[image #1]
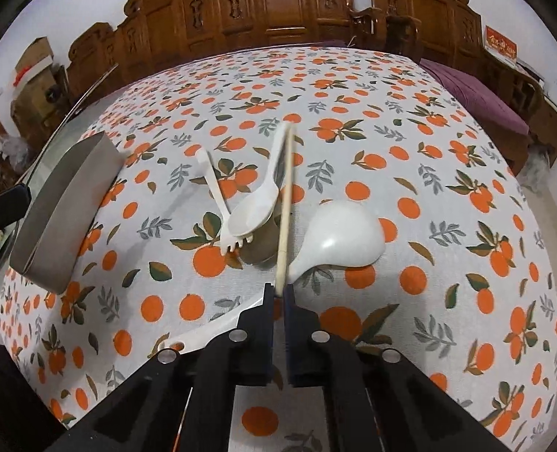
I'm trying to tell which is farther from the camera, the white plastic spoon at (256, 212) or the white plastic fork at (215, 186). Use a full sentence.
Depth comparison of the white plastic spoon at (256, 212) and the white plastic fork at (215, 186): the farther is the white plastic fork.

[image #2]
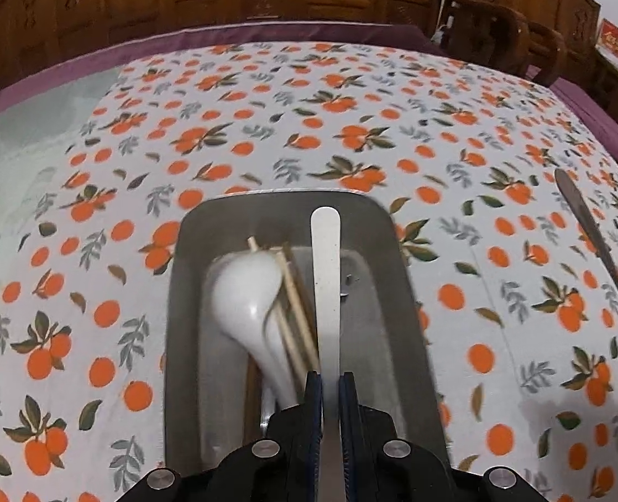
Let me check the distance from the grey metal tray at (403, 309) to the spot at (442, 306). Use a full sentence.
The Euclidean distance from the grey metal tray at (403, 309) to the spot at (442, 306) measures 58mm.

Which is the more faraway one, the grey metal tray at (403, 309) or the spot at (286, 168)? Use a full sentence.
From the camera's viewpoint, the farther of the grey metal tray at (403, 309) and the spot at (286, 168) is the spot at (286, 168).

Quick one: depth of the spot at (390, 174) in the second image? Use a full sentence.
From the lens, the spot at (390, 174) in the second image is about 300mm away.

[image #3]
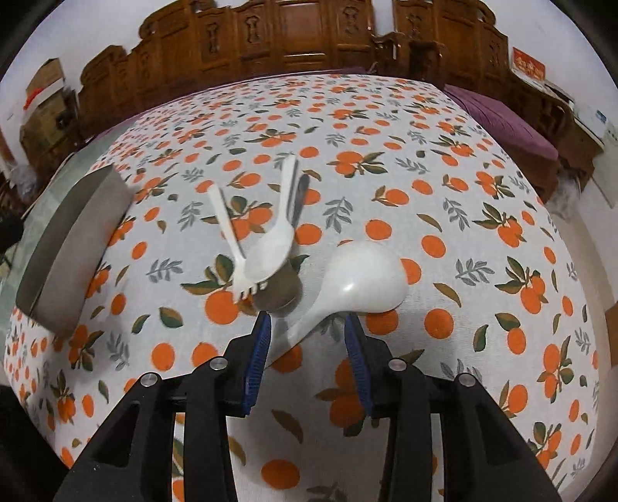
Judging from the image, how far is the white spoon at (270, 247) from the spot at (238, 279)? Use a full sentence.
The 3D distance between the white spoon at (270, 247) and the spot at (238, 279) comes to 31mm.

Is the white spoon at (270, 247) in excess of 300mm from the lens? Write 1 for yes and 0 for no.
0

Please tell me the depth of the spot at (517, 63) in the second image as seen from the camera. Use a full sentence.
From the look of it, the spot at (517, 63) in the second image is 575mm from the camera.

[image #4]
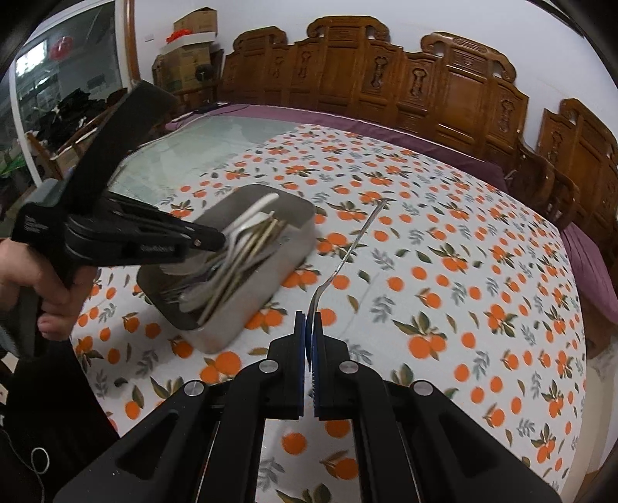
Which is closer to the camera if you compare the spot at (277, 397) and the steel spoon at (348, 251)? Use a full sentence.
Of the spot at (277, 397) and the steel spoon at (348, 251), nearest the camera position is the spot at (277, 397).

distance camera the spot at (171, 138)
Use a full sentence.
In this image, the depth of the spot at (171, 138) is roughly 691mm.

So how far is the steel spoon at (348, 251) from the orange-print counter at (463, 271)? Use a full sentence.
The steel spoon at (348, 251) and the orange-print counter at (463, 271) sit about 170mm from each other.

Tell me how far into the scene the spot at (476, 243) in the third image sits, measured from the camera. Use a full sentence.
The spot at (476, 243) in the third image has a depth from the camera of 162mm.

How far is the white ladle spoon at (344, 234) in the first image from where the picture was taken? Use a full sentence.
The photo places the white ladle spoon at (344, 234) in the first image at a depth of 134mm.

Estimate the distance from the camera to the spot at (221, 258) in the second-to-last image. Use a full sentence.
The spot at (221, 258) in the second-to-last image appears at a camera distance of 173mm.

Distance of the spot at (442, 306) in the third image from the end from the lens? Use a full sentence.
The camera is separated from the spot at (442, 306) in the third image from the end by 220mm.

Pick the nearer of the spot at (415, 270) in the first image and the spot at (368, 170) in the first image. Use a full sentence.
Looking at the spot at (415, 270) in the first image and the spot at (368, 170) in the first image, the camera sits closer to the spot at (415, 270) in the first image.

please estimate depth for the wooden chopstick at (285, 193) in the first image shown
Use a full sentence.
Measured from the camera, the wooden chopstick at (285, 193) in the first image shown is 172mm away.

